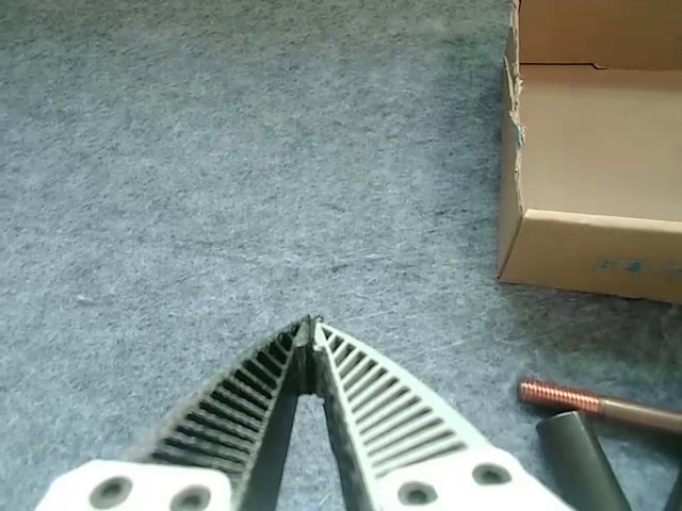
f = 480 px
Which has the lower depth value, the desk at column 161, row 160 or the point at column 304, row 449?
point at column 304, row 449

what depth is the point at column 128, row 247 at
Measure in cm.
25.1

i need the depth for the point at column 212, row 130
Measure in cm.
29.0

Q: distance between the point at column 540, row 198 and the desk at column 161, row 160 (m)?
0.209

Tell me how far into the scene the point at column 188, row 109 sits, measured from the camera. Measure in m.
0.303

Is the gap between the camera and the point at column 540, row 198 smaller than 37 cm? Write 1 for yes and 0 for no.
1

